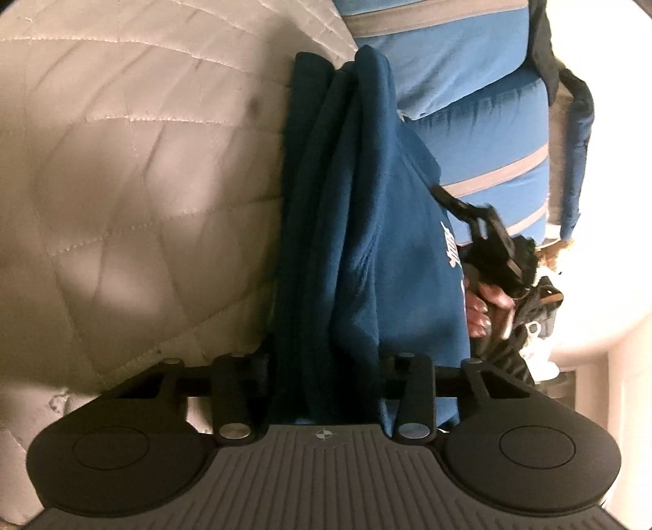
[INFO] point (558, 338) vs point (141, 274) nearer camera: point (141, 274)
[INFO] point (538, 186) vs point (273, 286) nearer camera: point (273, 286)
[INFO] point (472, 89) vs point (282, 101) nearer camera: point (282, 101)
[INFO] point (133, 262) observed depth: 3.7 inches
